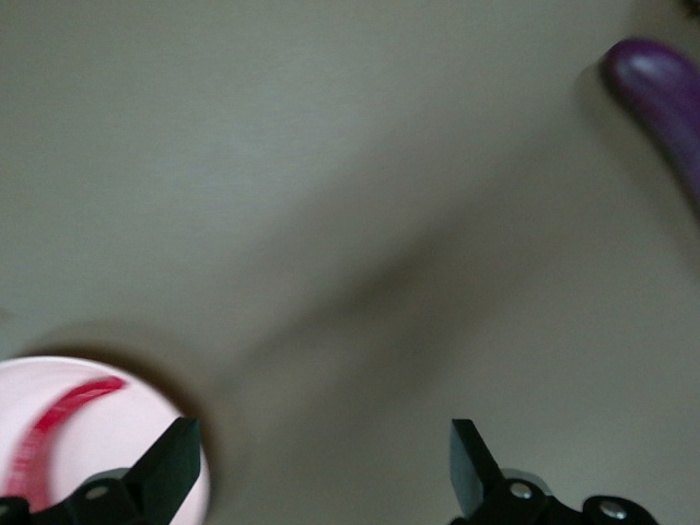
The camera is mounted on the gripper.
> Project the centers of the long slim glossy purple eggplant @ (648, 76) and the red chili pepper @ (27, 480) onto the image's horizontal axis. Which end of the resulting interval, right or left, comes from the long slim glossy purple eggplant @ (648, 76)?
right
> Which vertical line of a 3x3 composition grid lies closer to the long slim glossy purple eggplant @ (648, 76): left or right?
right
> Which side should I shove the red chili pepper @ (27, 480) from, right or left, so it slides out of the frame across the closer side edge?
right
